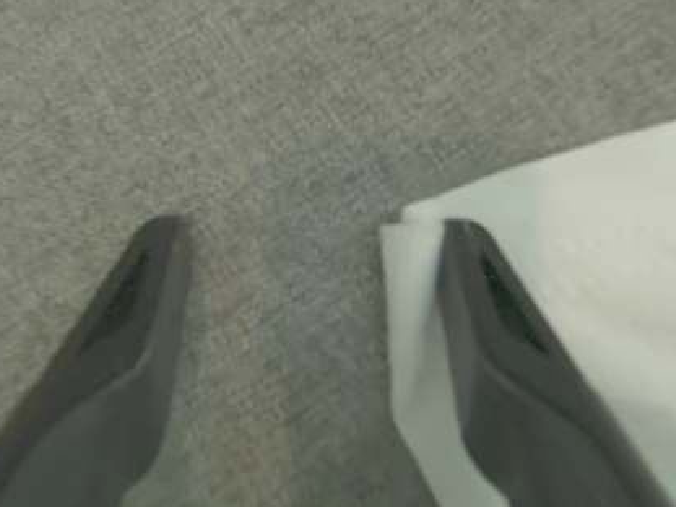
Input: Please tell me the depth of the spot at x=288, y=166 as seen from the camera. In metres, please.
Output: 0.104m.
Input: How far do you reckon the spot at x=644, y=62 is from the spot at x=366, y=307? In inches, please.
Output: 2.0in.
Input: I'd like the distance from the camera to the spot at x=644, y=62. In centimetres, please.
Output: 10.7cm.
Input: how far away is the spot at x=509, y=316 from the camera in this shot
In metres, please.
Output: 0.090m.
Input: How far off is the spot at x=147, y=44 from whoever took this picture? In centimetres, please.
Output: 10.7cm.
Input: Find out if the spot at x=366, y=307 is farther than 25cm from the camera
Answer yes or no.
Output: No.
